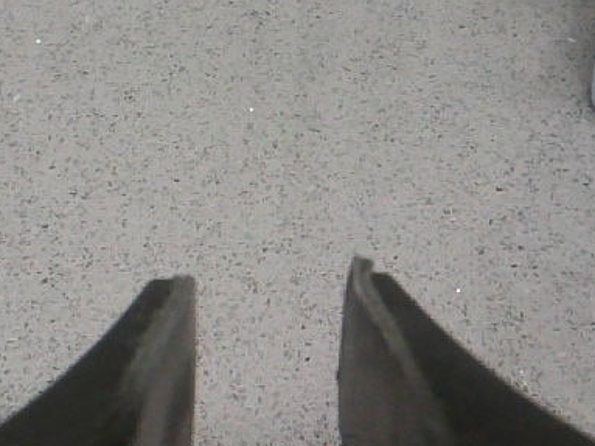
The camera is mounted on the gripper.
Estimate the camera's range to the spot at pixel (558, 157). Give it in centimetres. Around 40.5 centimetres.
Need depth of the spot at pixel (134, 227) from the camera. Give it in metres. Around 0.372 metres.
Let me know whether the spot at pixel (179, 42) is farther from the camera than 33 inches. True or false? False.
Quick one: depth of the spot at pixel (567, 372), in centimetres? Around 34.3 centimetres.
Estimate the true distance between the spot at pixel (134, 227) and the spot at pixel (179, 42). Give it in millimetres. Around 128 millimetres.
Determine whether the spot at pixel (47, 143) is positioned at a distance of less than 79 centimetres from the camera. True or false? True.
